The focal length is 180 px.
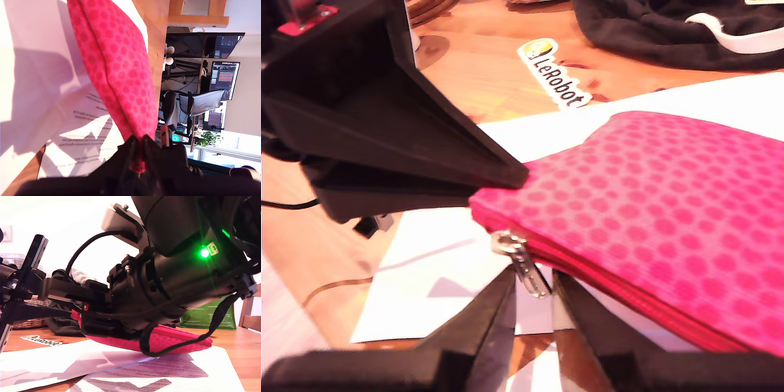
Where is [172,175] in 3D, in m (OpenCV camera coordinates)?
(0.016, 0.032, 0.079)

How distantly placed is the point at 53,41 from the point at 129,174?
13.0 cm

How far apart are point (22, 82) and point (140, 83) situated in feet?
0.292

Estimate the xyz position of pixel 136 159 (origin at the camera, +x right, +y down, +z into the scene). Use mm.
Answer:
(2, 38, 117)

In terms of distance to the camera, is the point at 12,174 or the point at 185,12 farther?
the point at 185,12

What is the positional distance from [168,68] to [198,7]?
2.054 m

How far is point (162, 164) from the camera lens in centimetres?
8.9

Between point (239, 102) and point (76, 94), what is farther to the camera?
point (239, 102)

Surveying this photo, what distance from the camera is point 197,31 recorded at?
1258 millimetres

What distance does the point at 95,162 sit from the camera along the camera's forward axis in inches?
9.93

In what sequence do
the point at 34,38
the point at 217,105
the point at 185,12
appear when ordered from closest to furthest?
the point at 34,38
the point at 185,12
the point at 217,105

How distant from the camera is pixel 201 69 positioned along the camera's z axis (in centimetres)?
291.2

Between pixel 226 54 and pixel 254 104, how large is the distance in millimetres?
1030

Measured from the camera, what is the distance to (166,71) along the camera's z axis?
2.819 m

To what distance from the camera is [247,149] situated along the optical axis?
333.0 cm

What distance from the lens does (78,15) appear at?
0.118m

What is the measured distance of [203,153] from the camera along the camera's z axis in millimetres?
3656

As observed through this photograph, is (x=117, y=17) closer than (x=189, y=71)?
Yes

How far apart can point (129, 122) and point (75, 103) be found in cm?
9.4

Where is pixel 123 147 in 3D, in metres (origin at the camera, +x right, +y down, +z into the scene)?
(-0.006, 0.028, 0.109)

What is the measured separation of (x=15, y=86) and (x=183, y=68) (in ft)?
10.138

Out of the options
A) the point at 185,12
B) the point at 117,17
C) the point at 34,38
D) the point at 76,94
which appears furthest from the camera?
the point at 185,12

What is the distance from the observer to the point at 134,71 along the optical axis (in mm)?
128
